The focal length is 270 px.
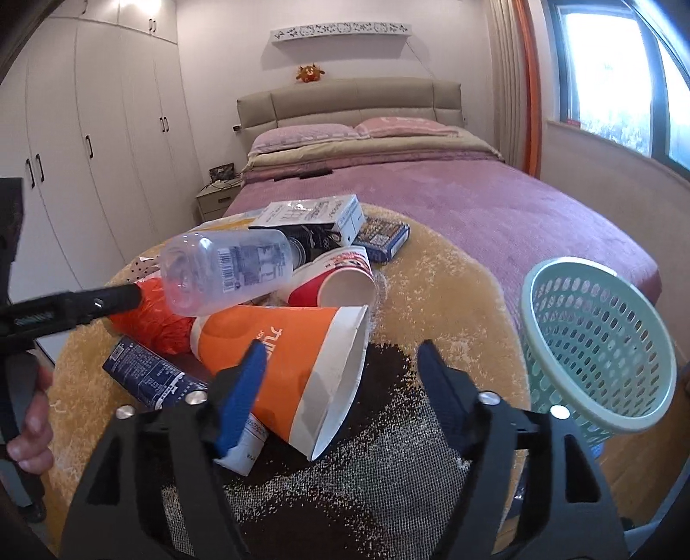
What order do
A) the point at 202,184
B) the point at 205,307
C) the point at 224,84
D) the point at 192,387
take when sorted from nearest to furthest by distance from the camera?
the point at 192,387
the point at 205,307
the point at 224,84
the point at 202,184

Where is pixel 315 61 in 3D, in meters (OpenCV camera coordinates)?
(-0.234, -1.781, 1.628)

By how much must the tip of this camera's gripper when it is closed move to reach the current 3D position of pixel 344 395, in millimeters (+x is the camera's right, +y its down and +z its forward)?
(-1, 30, 13)

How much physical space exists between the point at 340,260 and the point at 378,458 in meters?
0.152

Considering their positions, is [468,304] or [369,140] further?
[369,140]

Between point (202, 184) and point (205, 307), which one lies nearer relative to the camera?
point (205, 307)

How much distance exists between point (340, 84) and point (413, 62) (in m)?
0.737

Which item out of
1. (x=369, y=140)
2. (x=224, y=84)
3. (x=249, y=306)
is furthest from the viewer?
(x=224, y=84)

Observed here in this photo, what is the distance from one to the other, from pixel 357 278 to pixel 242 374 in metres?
0.126

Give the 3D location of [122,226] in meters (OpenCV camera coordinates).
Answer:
(-1.173, -0.280, 1.025)

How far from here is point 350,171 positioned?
53.38 inches

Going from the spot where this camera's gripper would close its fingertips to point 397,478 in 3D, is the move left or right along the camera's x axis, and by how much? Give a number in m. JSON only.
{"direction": "right", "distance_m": 0.029}

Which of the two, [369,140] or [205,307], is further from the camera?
[369,140]

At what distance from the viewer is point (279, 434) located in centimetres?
13.4

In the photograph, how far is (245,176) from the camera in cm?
140.3

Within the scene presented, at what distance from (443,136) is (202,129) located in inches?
77.48

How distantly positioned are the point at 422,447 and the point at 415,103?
7.602ft

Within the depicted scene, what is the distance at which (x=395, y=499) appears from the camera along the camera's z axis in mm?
106

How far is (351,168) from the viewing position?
1385mm

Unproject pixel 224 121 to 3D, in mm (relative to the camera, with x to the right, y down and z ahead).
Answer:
(-1020, -1354, 1818)

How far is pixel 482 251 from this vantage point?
0.611 m

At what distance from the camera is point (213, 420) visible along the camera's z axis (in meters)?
0.062

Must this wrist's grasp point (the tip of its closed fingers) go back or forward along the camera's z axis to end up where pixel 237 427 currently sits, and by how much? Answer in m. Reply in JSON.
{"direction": "back", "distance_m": 0.058}

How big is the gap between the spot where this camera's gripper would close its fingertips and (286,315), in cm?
5.5

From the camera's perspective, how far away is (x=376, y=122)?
1552 mm

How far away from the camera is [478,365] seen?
0.166 m

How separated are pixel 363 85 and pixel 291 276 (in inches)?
82.73
